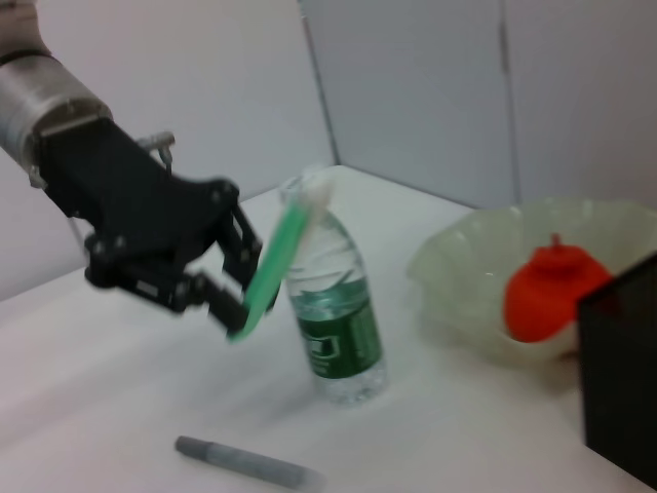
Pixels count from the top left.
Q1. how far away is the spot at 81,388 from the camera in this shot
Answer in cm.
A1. About 58.7 centimeters

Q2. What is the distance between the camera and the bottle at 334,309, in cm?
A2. About 44.1 centimeters

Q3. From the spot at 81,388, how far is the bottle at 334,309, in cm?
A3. About 29.1 centimeters

